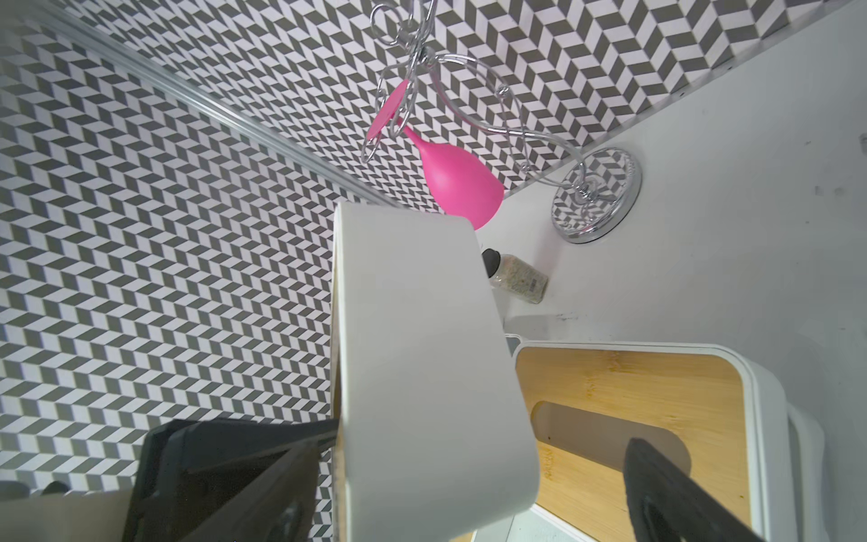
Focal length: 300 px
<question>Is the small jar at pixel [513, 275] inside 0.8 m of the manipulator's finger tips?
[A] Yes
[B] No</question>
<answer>A</answer>
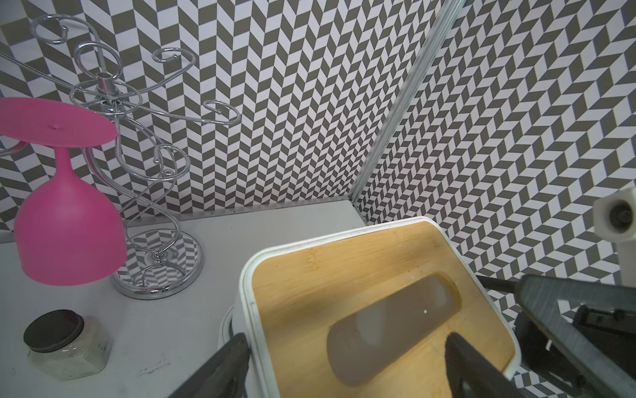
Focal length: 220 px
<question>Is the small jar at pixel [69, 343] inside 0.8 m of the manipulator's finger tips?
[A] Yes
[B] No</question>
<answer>A</answer>
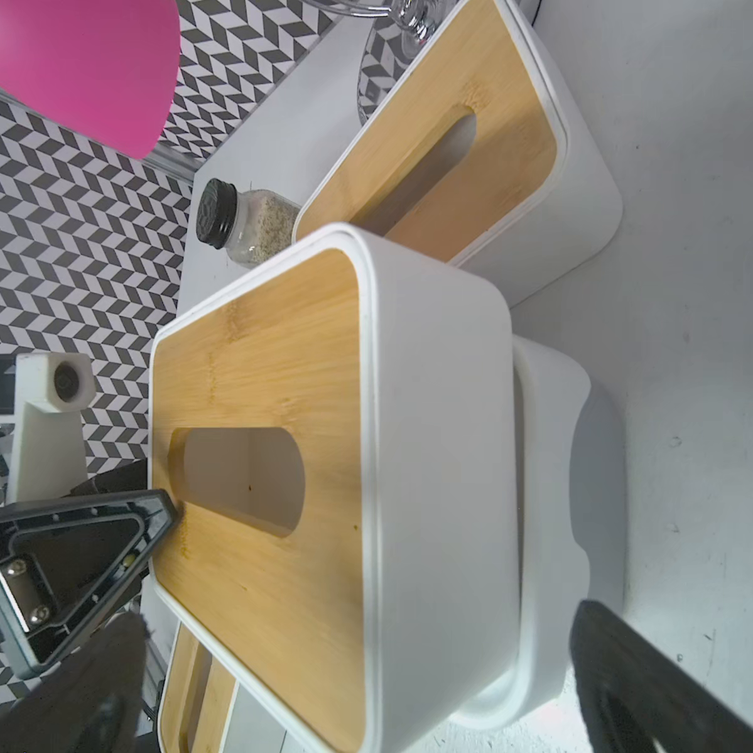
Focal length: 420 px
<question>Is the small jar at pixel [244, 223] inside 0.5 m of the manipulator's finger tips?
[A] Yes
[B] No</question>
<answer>A</answer>
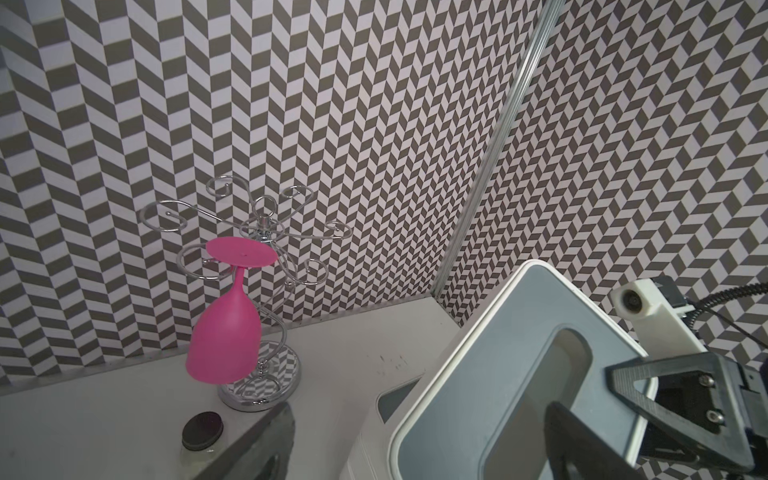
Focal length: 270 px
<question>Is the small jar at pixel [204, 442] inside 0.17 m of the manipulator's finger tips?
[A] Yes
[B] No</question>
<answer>B</answer>
